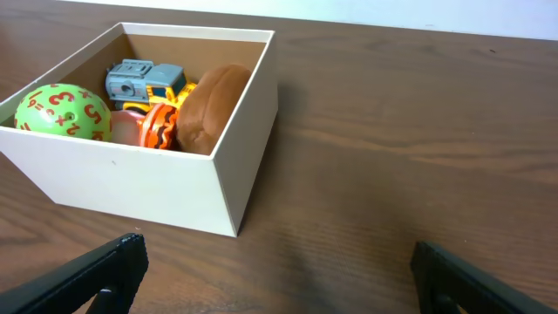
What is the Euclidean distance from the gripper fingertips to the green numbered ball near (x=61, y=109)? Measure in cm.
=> 21.6 centimetres
